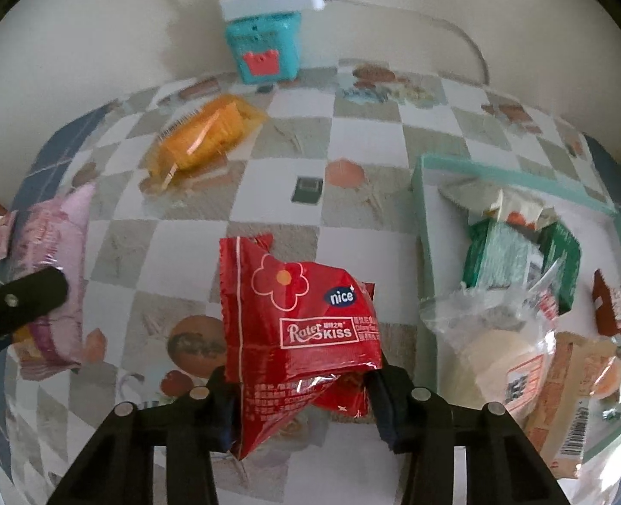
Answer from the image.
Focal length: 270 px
Estimate the camera's range to pixel 243,229. Give it in centimeters.
Answer:
About 18 cm.
Tell me by how much the green packet at 500,258 is farther from the camera than the red snack bag at 298,319. Give it in centimeters.
Answer:
About 5 cm.
Guess how far the tray at 425,245 is from the lens. Give it in centimeters.
Answer:
About 14 cm.
Pixel 288,197 and pixel 473,309: which one is nearer to the camera?
Answer:
Pixel 473,309.
Is pixel 526,220 or is pixel 148,132 the farther one from the camera?
Answer:
Pixel 148,132.
camera to pixel 222,473 distance pls
Give it in centimeters.
Answer:
About 11 cm.
